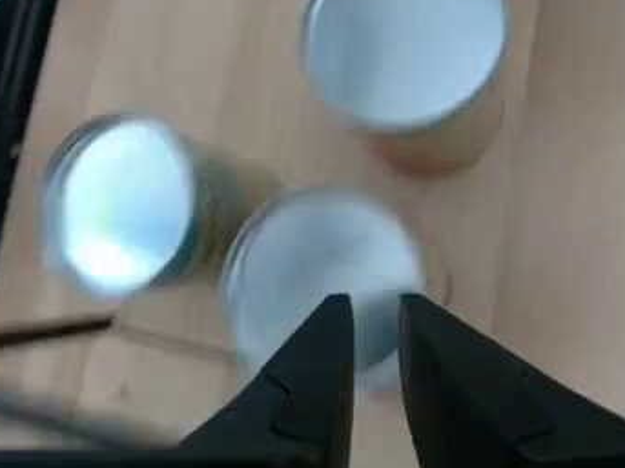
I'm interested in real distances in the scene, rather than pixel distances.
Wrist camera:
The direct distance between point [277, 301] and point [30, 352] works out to 271 millimetres.
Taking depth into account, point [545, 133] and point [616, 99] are 38 millimetres apart.
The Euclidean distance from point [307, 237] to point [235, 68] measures 189 millimetres.
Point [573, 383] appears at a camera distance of 290 millimetres.
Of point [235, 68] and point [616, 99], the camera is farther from point [235, 68].
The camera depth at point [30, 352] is 391 millimetres.
